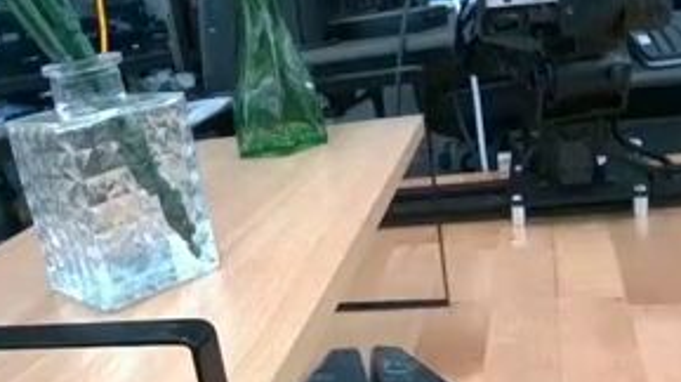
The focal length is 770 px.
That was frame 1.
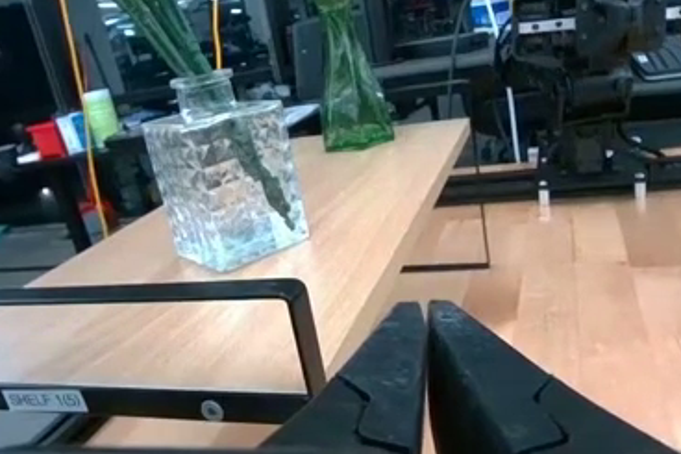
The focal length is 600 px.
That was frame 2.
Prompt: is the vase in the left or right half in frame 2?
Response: Left

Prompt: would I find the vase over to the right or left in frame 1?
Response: Left

